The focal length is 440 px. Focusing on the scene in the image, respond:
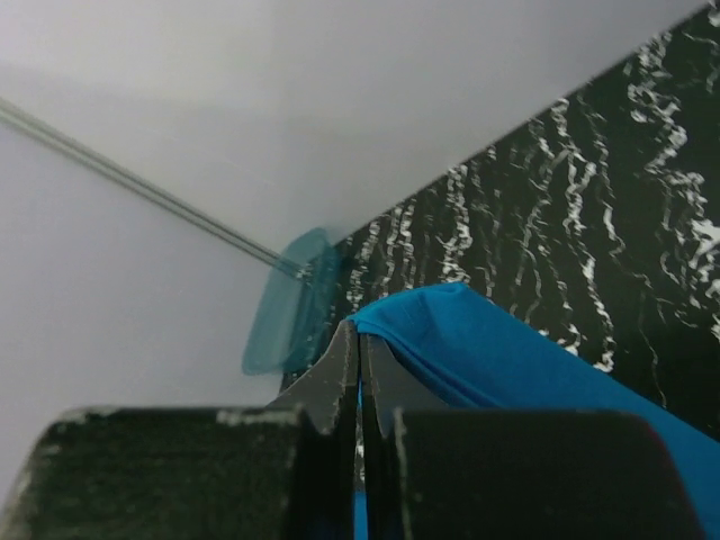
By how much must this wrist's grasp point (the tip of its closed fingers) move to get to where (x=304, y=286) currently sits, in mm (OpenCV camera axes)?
(-155, 11, 1007)

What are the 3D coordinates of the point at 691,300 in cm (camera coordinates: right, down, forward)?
(33.1, 2.6, 44.1)

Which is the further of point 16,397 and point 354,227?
point 354,227

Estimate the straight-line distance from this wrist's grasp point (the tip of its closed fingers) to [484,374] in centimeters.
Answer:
4.6

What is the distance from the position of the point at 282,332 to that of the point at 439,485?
109.4cm

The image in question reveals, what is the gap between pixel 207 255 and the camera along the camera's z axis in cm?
107.4

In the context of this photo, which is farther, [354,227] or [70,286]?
[354,227]

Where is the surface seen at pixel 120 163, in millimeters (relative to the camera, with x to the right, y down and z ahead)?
(-535, -245, 961)

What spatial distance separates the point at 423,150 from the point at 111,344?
72.4 centimetres

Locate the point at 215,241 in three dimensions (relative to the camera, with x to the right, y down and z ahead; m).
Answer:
(-0.373, -0.084, 1.101)

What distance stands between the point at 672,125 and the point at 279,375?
891 millimetres

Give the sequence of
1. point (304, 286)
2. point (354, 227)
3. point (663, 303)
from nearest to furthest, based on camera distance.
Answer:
point (663, 303), point (354, 227), point (304, 286)

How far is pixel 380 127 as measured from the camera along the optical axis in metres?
0.82

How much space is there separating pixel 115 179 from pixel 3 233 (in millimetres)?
242

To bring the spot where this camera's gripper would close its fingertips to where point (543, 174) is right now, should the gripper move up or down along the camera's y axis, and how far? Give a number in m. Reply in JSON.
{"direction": "up", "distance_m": 0.174}

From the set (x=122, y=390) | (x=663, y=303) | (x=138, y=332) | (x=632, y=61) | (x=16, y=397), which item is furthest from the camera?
(x=138, y=332)

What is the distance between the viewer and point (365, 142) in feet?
2.79

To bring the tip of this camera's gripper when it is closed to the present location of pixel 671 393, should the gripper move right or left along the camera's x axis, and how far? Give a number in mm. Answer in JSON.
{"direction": "right", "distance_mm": 297}

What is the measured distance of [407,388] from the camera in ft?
0.29

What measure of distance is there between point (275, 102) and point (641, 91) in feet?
1.91

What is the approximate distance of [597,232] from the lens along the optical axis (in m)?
0.56

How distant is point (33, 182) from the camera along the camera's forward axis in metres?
0.87

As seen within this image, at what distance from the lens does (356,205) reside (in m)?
1.00

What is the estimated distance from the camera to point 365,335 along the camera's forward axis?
129mm

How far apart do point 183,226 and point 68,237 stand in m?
0.24

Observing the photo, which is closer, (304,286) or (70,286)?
(70,286)

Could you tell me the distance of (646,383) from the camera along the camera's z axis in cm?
43.9
